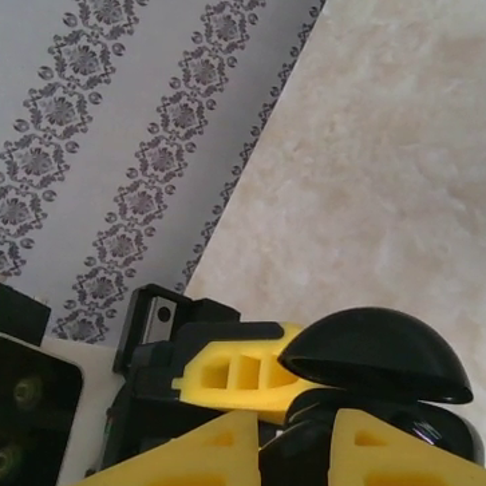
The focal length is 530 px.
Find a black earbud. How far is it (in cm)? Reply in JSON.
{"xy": [295, 469], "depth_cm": 9.1}
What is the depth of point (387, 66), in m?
0.540
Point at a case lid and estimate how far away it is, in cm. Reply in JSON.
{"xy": [374, 354], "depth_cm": 11.8}
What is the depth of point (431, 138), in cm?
47.6
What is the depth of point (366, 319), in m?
0.124
